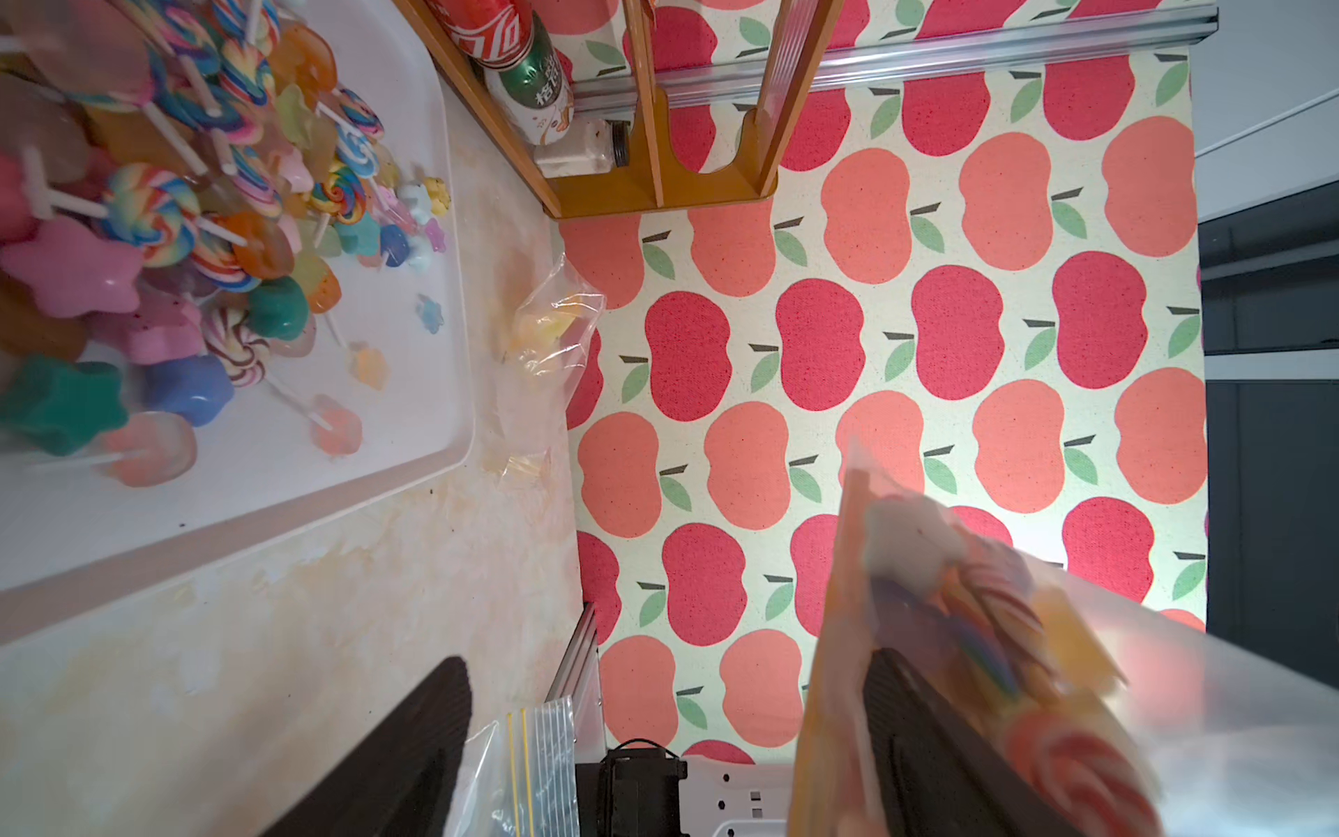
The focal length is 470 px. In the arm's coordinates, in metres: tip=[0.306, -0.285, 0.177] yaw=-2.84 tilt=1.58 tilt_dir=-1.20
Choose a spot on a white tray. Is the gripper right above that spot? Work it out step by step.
White tray: at (216, 518)
Spot straight below the gripper: left of the picture
Error right in the picture ≈ -0.005 m (measured in the arm's xy plane; from this camera angle, the point appears right of the landing spot)
Error up in the picture ≈ 0.072 m
Picture right, in the arm's axes = (cos(yaw), sin(yaw)) = (cos(-2.84), sin(-2.84)) = (-0.955, -0.297)
Picture up, in the arm's axes = (-sin(yaw), cos(yaw)) = (0.297, -0.955)
Move = error right · picture right + error up · picture up = -0.005 · (-0.955, -0.297) + 0.072 · (0.297, -0.955) = (0.026, -0.067) m
Goal = tip + move = (0.306, -0.285) + (0.026, -0.067) = (0.332, -0.352) m
Length of the move = √(0.026² + (-0.067)²) = 0.072 m
Lined up (within 0.02 m)? 0.072 ≥ 0.02, so no
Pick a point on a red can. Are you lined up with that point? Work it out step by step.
Red can: at (490, 27)
Spot straight below the gripper: left of the picture
Error right in the picture ≈ -0.195 m (measured in the arm's xy plane; from this camera angle, the point appears right of the landing spot)
Error up in the picture ≈ 0.306 m
Picture right, in the arm's axes = (cos(yaw), sin(yaw)) = (cos(-2.84), sin(-2.84)) = (-0.955, -0.297)
Picture up, in the arm's axes = (-sin(yaw), cos(yaw)) = (0.297, -0.955)
Move = error right · picture right + error up · picture up = -0.195 · (-0.955, -0.297) + 0.306 · (0.297, -0.955) = (0.277, -0.234) m
Goal = tip + move = (0.306, -0.285) + (0.277, -0.234) = (0.583, -0.519) m
Length of the move = √(0.277² + (-0.234)²) = 0.363 m
Lined up (within 0.02 m)? 0.363 ≥ 0.02, so no
